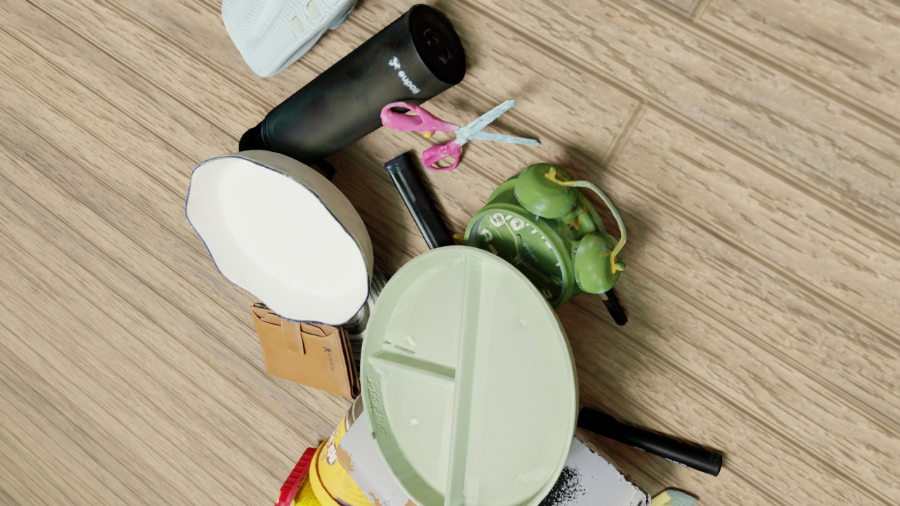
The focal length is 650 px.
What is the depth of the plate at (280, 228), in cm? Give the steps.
Opposite edges: (192, 170), (368, 295)
True size: about 21.3 cm
Size in the image = sqrt((368 - 192)^2 + (295 - 170)^2) = 216 px
Distance = focal length * true size / size in the image = 650 * 21.3 / 216 = 64.1 cm
